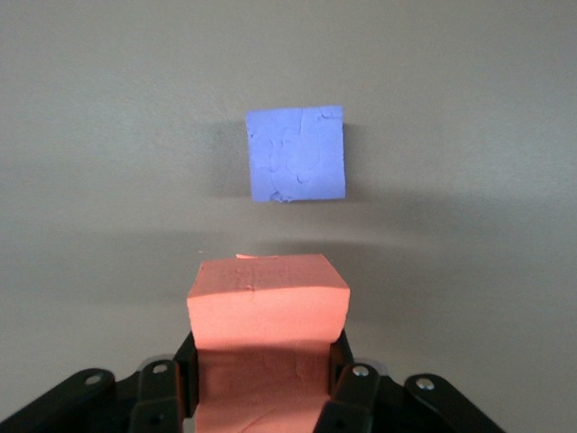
Would you say the purple-blue block seen at x=295, y=143 is wider than 1 inch?
Answer:
Yep.
